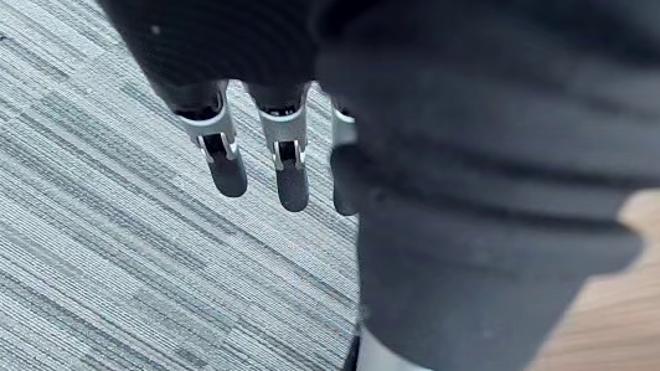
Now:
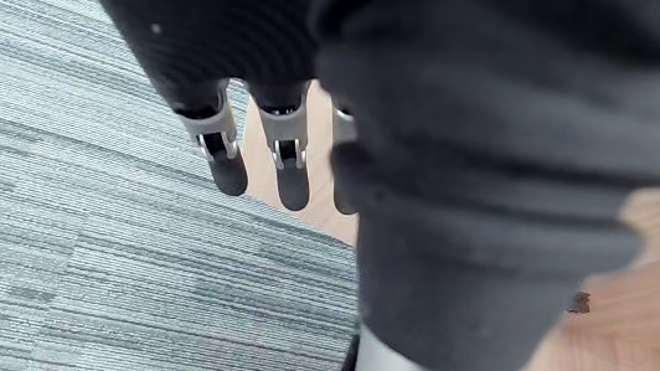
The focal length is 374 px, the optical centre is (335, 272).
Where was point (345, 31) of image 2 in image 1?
on the gripper
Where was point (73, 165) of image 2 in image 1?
[251, 259]
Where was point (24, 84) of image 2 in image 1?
hidden
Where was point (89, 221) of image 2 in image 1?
[249, 308]
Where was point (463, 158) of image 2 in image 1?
on the gripper
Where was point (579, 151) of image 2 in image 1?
on the gripper
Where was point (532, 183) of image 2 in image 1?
on the gripper
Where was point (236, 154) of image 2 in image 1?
on the gripper
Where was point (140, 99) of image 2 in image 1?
[312, 217]
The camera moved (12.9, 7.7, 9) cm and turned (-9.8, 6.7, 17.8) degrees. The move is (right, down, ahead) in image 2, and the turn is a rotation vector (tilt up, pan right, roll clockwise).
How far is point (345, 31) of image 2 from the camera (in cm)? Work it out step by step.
In image 1: it moves with the camera, so can't triangulate
Depth by eye ≈ 4.4 cm
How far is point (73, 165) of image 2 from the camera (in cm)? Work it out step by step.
In image 1: (251, 259)
Lens distortion: small
With the camera's turn undone = (251, 259) rotated by (9.8, -6.7, -17.8) degrees = (192, 228)
Disparity in x = 192 - 73 = 119 px
Pixels from centre = 192 - 335 = -143 px
Depth = (focal length × move right - pixels from centre × move ahead) / disparity = (374 × 12.9 - (-143) × 9) / 119 = (4824.6 - (-1287)) / 119 = 6111.6 / 119 = 51.4 cm
